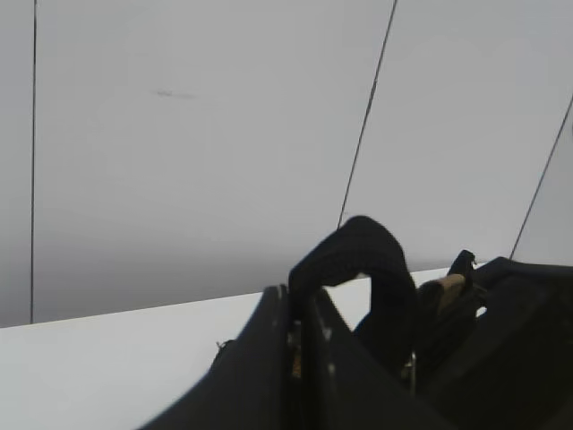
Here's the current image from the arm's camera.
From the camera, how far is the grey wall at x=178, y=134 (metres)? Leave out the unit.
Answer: 0.492
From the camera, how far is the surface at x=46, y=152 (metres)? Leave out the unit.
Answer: 0.444
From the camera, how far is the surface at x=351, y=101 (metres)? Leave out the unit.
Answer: 0.561
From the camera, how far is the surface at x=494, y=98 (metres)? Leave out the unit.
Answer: 0.647
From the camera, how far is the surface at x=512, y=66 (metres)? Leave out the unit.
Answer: 0.637
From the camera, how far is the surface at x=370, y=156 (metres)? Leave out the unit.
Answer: 0.605
